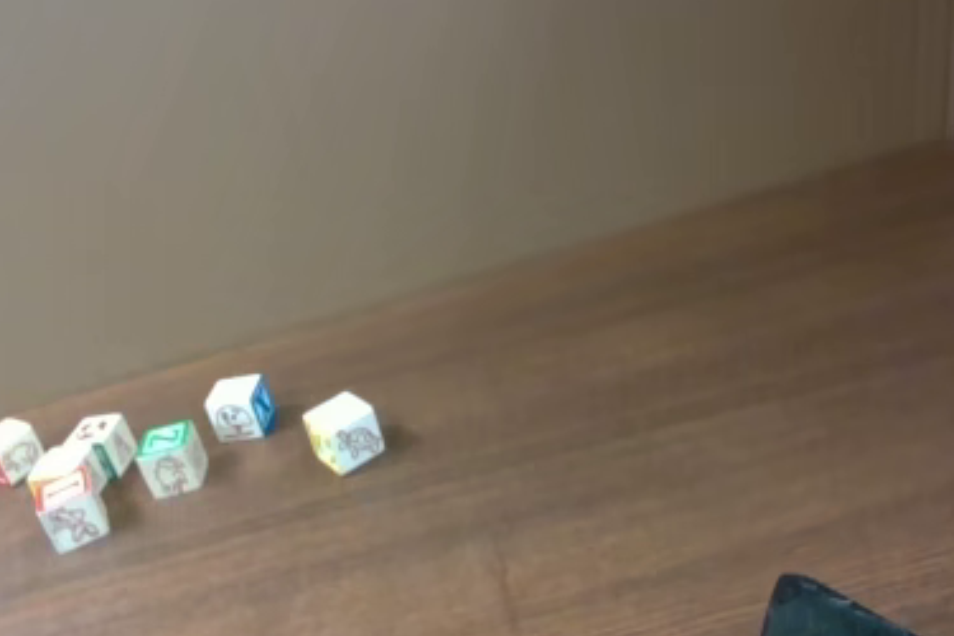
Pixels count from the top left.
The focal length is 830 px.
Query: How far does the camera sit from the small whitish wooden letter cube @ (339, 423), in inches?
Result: 17.8
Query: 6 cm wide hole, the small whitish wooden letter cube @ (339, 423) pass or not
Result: yep
